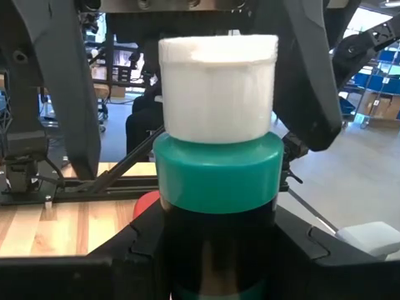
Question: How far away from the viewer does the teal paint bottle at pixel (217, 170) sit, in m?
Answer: That's 0.060 meters.

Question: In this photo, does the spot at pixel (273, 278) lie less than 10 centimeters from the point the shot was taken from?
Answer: yes

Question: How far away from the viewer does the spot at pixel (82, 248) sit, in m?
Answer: The camera is 0.448 meters from the spot at pixel (82, 248).

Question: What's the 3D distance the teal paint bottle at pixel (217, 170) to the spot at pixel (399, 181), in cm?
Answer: About 403.5 centimeters apart.

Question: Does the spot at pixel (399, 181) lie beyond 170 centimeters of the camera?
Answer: yes

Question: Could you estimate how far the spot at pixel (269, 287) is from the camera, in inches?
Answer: 3.2 inches.

